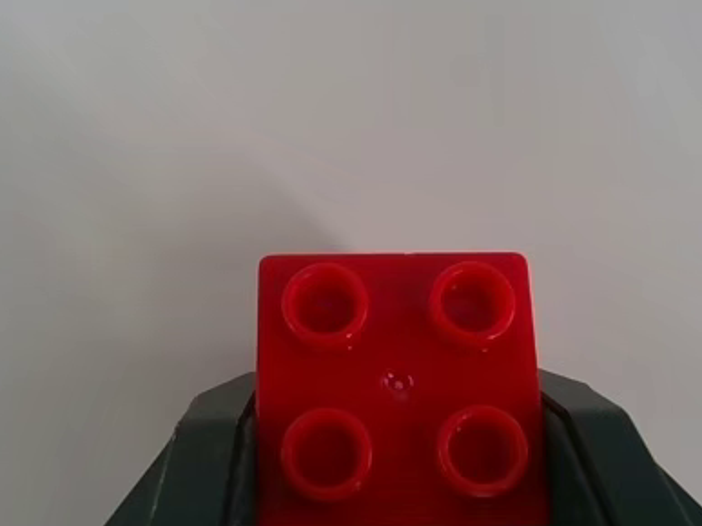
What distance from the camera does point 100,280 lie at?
120mm

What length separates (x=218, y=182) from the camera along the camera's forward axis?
13.1 cm

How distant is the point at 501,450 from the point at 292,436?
0.074 ft

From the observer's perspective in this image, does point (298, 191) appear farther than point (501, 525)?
Yes

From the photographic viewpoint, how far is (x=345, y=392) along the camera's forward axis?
79 mm

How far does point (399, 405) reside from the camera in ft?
0.257

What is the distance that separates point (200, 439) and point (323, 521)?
1.6 centimetres

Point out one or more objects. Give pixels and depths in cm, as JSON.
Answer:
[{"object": "red cube", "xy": [398, 392], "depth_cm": 7.9}]

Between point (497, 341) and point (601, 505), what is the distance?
2.2cm

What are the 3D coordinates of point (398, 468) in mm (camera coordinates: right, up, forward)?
(5, -22, 76)

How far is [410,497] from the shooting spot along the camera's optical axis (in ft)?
0.247

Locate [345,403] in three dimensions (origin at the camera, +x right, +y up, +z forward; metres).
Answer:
(-0.001, -0.016, 0.079)

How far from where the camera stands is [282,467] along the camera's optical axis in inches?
3.03

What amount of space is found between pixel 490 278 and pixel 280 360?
26mm

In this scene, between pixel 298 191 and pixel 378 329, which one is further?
pixel 298 191

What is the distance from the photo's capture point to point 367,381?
0.261 ft

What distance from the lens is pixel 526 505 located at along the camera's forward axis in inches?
2.96

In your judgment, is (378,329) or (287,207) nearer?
(378,329)
